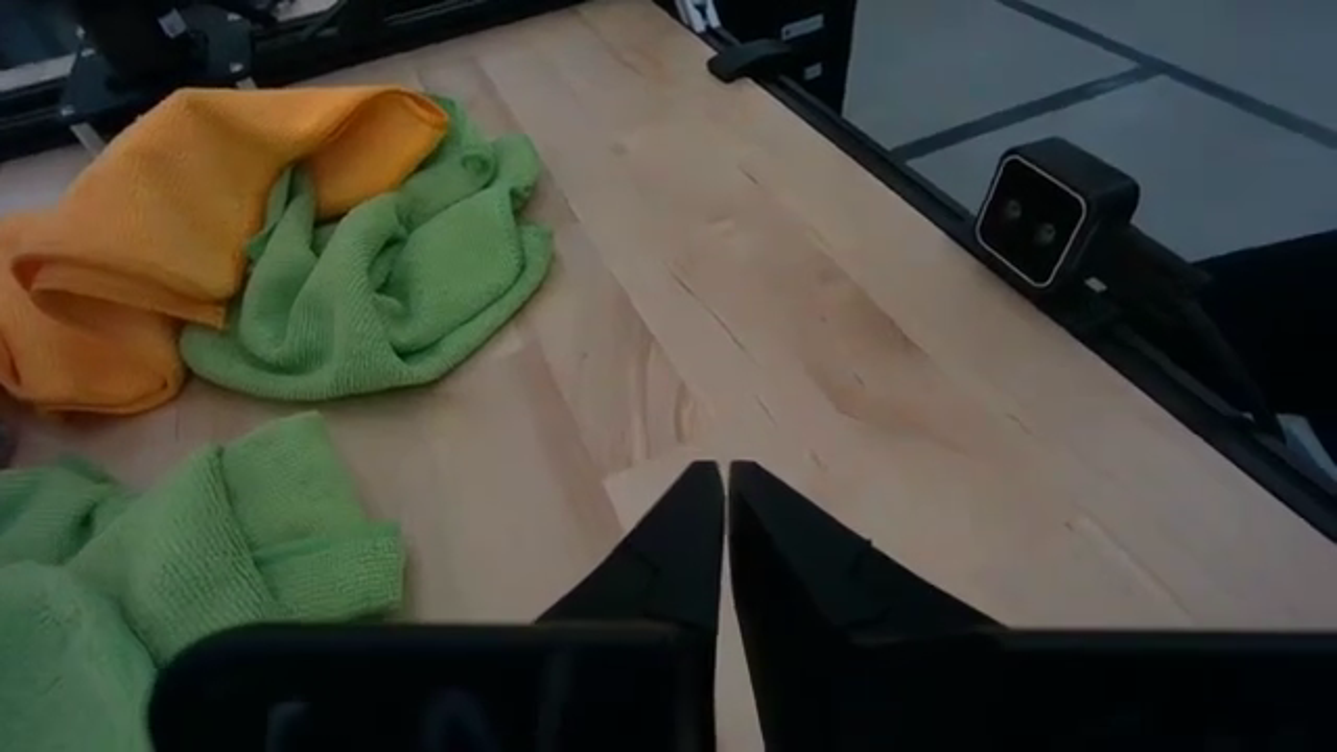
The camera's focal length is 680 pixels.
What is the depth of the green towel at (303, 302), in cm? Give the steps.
True size ≈ 17.2 cm
Opposite edges: (183, 358), (526, 199)
Size in pixels = √((526 - 183)² + (358 - 199)²) = 378 px
Depth = focal length × true size / size in pixels = 680 × 17.2 / 378 = 30.9 cm
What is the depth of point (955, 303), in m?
0.291
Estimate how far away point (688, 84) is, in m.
0.440
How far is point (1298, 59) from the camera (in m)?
2.150
